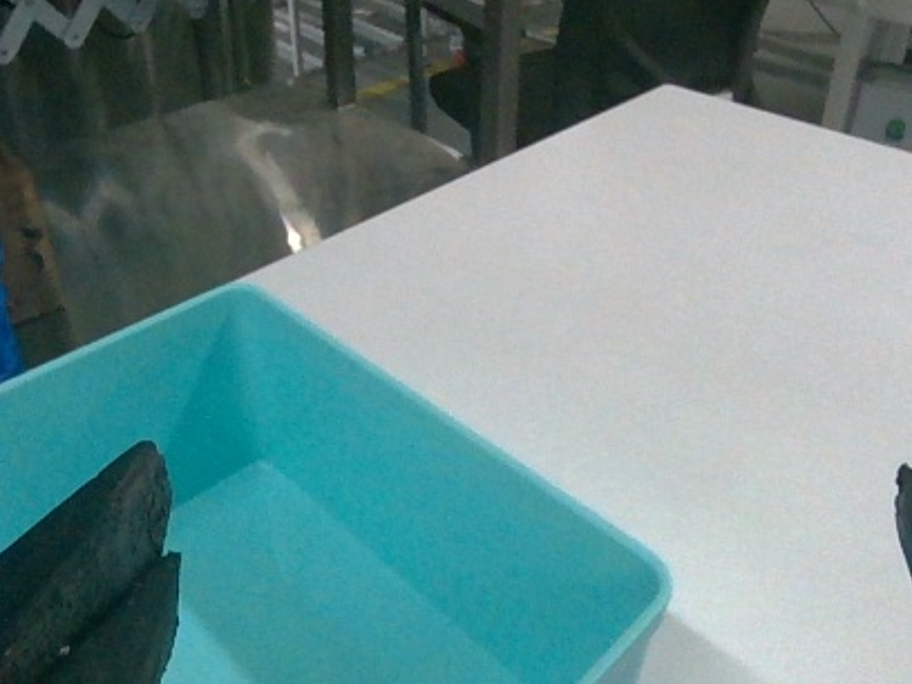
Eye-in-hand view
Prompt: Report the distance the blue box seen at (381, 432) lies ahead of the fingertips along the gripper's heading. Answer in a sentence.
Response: Looking down the gripper's axis, the fingertips are behind the blue box seen at (381, 432) by 199 mm.

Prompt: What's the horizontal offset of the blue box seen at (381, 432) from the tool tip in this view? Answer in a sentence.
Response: Relative to the jaws, the side-to-side position of the blue box seen at (381, 432) is 43 mm left.

